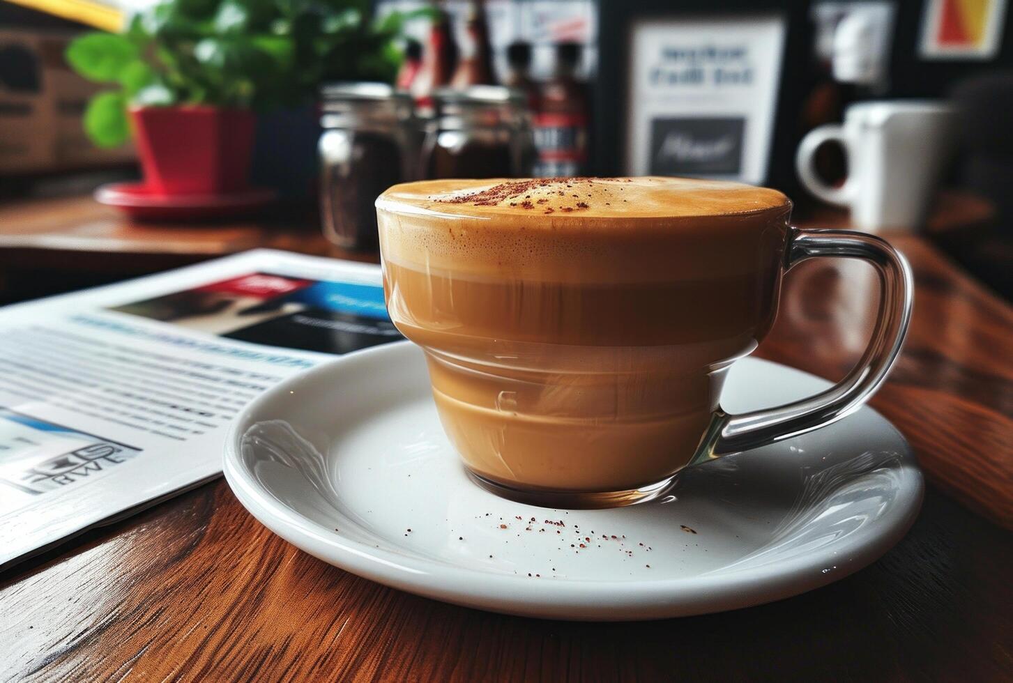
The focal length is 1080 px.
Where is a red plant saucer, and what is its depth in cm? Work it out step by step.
Location: (180, 203)
Endpoints: (95, 198), (270, 203)
Apparent span = sqrt((270 - 95)^2 + (203 - 198)^2) = 175 px
Physical span ≈ 10.1 cm
Depth = focal length * physical span / apparent span = 1080 * 10.1 / 175 = 62.3 cm
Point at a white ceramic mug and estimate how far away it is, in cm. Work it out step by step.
Location: (885, 161)
Endpoints: (816, 196), (953, 123)
Apparent span = sqrt((953 - 816)^2 + (196 - 123)^2) = 155 px
Physical span ≈ 9.1 cm
Depth = focal length * physical span / apparent span = 1080 * 9.1 / 155 = 63.4 cm
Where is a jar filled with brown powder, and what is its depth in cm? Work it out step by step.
Location: (362, 156)
Endpoints: (346, 247), (377, 83)
Apparent span = sqrt((377 - 346)^2 + (247 - 83)^2) = 167 px
Physical span ≈ 8.7 cm
Depth = focal length * physical span / apparent span = 1080 * 8.7 / 167 = 56.3 cm
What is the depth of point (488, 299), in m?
0.301
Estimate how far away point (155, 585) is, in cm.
28.8
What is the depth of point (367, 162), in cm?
56.0
